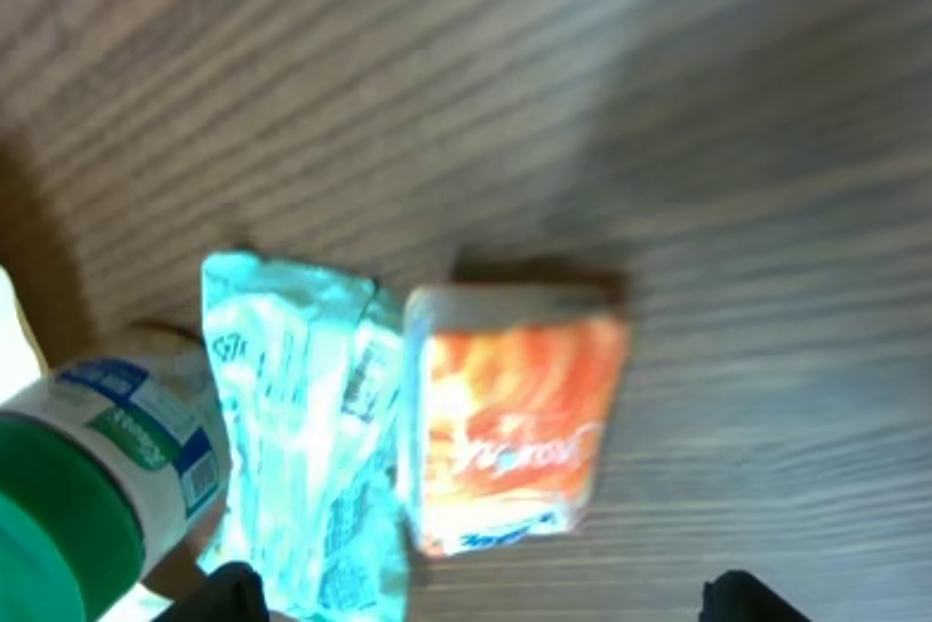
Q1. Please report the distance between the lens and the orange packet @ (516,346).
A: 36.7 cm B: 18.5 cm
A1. B

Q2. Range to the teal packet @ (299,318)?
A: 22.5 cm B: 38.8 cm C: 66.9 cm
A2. A

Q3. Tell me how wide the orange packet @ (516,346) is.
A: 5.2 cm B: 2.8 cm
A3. A

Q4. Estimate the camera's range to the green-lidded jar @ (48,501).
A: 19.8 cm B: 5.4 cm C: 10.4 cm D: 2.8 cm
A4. A

